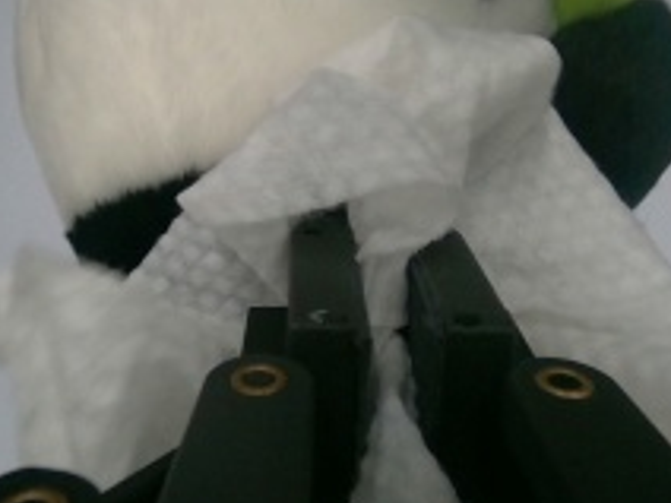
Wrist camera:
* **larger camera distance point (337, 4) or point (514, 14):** Point (514, 14)
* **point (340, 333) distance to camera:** 7.4 cm
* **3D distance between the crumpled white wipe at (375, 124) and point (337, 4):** 2.0 cm
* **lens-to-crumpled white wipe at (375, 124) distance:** 8.6 cm
